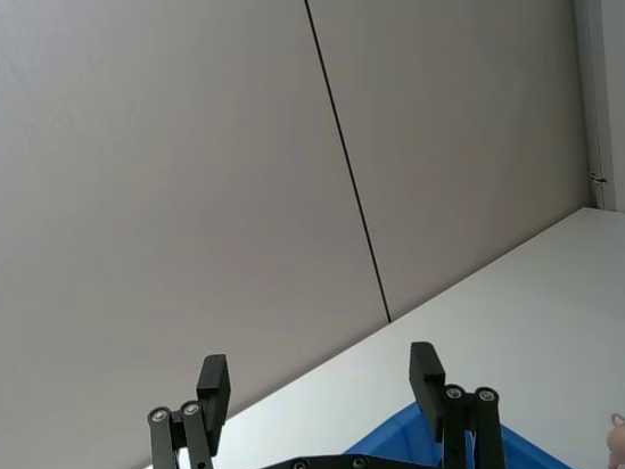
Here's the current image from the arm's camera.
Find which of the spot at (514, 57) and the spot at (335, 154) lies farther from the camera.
spot at (514, 57)

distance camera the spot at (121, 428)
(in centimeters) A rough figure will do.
47

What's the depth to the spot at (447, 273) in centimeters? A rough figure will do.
66

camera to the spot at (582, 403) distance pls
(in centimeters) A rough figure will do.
43

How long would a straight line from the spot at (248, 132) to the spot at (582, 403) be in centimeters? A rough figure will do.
42

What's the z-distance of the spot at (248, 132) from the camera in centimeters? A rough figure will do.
48

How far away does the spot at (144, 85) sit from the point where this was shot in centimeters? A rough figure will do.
42

